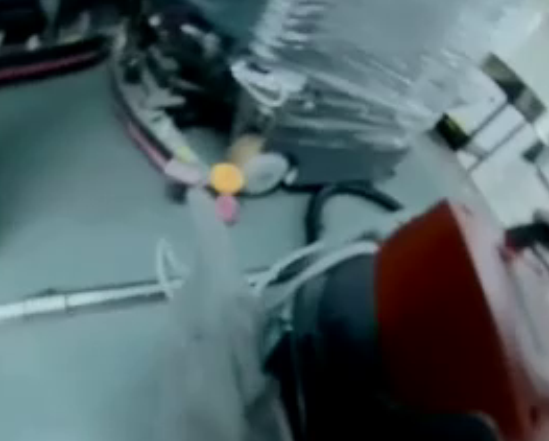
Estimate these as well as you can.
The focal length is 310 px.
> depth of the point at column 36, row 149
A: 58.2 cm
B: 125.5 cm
A: 58.2 cm
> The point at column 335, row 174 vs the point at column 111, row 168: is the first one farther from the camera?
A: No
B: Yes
B: Yes
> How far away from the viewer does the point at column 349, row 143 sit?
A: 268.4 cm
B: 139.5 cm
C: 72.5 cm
C: 72.5 cm
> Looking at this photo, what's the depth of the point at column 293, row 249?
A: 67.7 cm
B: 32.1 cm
A: 67.7 cm
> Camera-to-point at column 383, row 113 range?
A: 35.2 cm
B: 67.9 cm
B: 67.9 cm
